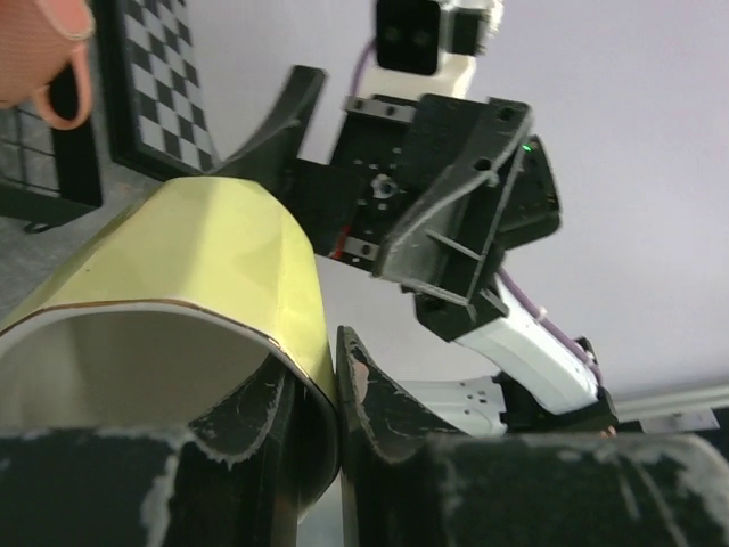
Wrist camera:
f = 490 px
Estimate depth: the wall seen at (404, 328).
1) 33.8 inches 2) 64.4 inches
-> 1)
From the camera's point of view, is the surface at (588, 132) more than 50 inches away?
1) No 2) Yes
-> 1)
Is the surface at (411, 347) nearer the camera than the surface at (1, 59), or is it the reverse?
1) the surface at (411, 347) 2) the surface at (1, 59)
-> 2)
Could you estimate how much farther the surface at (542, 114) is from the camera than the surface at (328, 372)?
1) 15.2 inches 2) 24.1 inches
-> 2)
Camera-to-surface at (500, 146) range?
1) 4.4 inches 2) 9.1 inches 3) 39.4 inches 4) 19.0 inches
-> 2)
